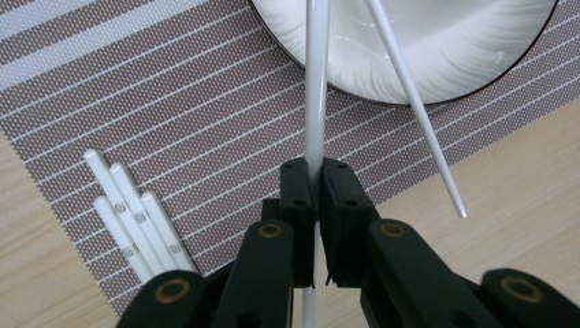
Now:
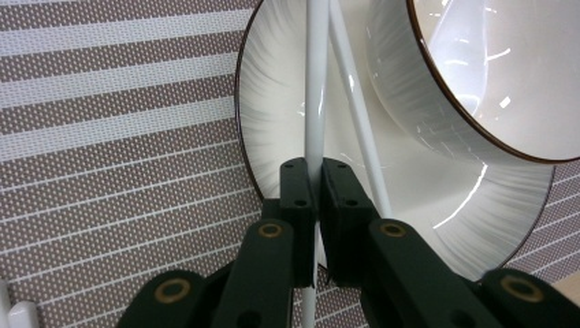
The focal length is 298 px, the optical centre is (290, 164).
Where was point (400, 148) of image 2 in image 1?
out of view
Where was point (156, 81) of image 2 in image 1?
out of view
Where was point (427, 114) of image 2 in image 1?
out of view
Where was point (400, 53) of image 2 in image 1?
out of view
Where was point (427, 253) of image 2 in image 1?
on the gripper
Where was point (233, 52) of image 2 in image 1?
out of view
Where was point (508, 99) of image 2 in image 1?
out of view
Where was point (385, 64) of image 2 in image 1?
out of view
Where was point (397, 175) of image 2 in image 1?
[400, 11]
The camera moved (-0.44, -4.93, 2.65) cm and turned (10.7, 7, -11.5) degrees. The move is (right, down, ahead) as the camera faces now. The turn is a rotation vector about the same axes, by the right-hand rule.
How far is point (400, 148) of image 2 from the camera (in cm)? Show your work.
In image 1: out of view, so can't triangulate
Estimated depth: about 16.8 cm
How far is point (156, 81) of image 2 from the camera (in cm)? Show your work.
In image 1: out of view, so can't triangulate
Estimated depth: about 14.5 cm
